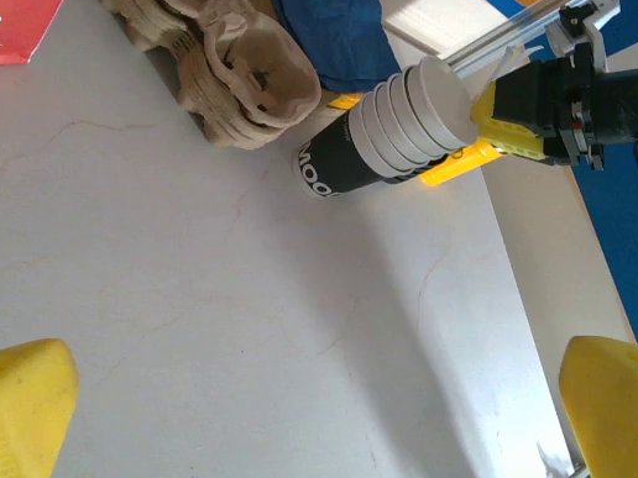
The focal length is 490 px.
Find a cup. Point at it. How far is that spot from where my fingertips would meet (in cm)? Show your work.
Where the fingertips would meet: at (316, 363), depth ≈ 9.4 cm
Cup: at (440, 101), depth ≈ 41.5 cm
Ahead = object depth - fingertip depth = 41.5 - 9.4 = 32.1 cm
Right of the fingertips ≈ 11.1 cm
Down from the fingertips ≈ -10.4 cm
Distance = √(ahead² + right² + down²) = √(32.1² + 11.1² + (-10.4)²) = 35.5 cm
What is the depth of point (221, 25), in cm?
39.5
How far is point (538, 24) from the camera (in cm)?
87.1
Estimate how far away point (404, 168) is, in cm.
44.7
